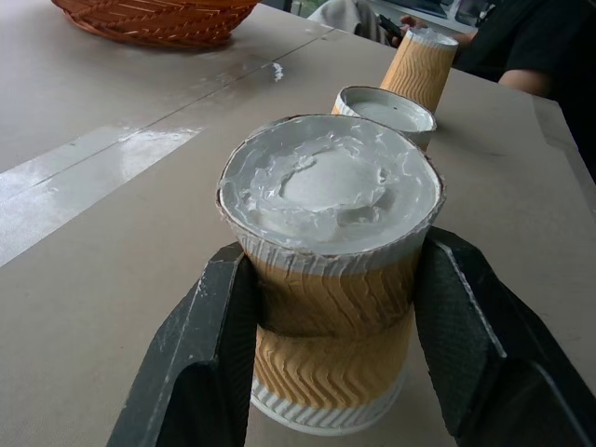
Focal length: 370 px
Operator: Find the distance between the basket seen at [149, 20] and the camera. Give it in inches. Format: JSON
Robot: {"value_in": 14.1}
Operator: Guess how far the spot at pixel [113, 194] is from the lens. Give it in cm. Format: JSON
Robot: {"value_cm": 21.4}
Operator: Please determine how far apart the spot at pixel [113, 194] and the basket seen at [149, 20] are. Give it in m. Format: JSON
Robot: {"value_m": 0.238}
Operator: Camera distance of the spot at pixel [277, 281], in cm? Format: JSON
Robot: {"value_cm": 8.1}
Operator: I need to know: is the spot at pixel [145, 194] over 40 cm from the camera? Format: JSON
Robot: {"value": false}
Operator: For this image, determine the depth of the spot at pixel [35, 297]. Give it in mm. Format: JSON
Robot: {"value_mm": 154}
